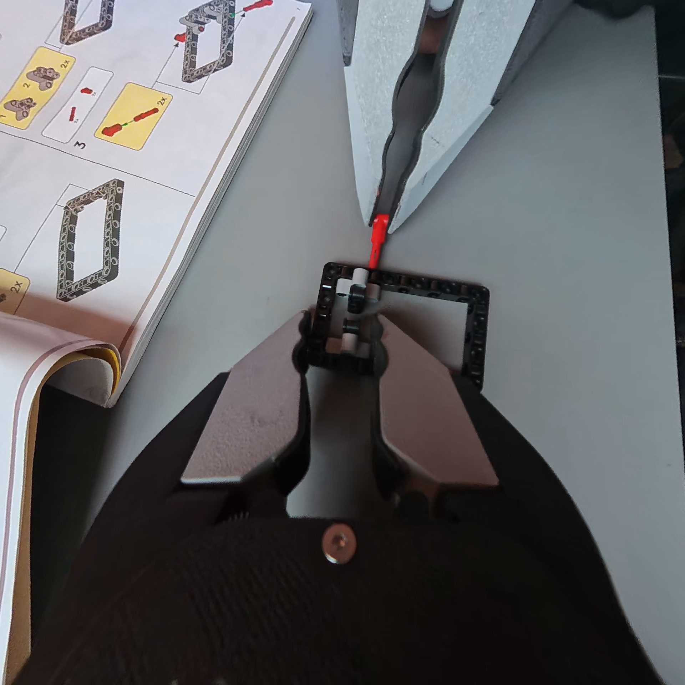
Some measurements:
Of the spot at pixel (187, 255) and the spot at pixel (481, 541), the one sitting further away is the spot at pixel (187, 255).
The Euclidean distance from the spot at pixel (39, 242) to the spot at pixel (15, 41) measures 14 cm.
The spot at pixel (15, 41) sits 18 cm from the camera.
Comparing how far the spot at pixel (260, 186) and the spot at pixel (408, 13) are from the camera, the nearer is the spot at pixel (408, 13).
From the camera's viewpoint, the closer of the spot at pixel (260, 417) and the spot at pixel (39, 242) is the spot at pixel (260, 417).
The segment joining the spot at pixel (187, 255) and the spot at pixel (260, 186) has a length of 6 cm.
